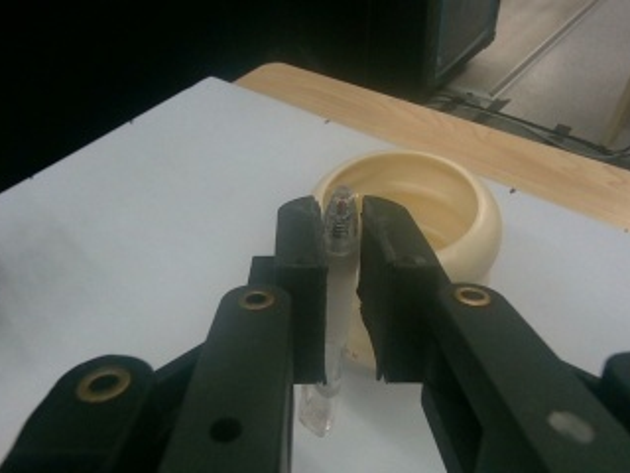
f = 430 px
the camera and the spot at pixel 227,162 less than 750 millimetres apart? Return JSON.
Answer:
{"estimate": true}
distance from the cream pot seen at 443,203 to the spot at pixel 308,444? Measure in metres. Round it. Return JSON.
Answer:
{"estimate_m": 0.15}
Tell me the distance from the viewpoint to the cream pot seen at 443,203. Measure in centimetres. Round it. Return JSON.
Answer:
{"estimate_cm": 24}
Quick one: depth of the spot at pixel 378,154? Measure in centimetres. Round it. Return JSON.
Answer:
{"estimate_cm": 25}
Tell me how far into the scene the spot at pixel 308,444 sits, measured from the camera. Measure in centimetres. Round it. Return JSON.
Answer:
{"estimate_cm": 24}
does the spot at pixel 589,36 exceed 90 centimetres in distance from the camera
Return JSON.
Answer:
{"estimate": true}
